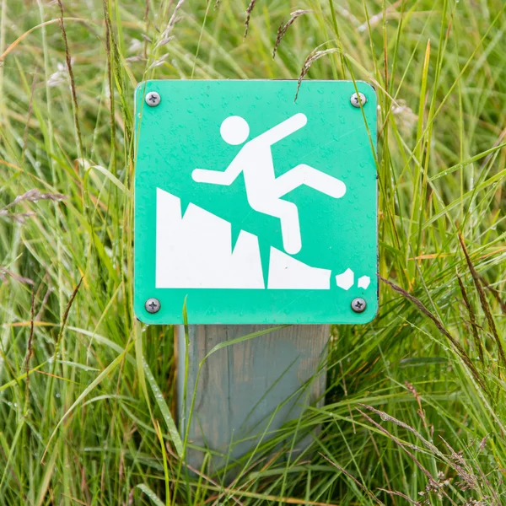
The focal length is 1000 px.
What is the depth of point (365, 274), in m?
0.542
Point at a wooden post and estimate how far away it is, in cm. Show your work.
Location: (245, 385)
Edges: (181, 431), (328, 328)
Apparent span = √((328 - 181)² + (431 - 328)²) = 179 px
True span ≈ 11.1 cm
Distance from the camera = focal length × true span / apparent span = 1000 × 11.1 / 179 = 62.0 cm
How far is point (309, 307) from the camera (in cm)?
53.7
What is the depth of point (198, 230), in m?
0.531
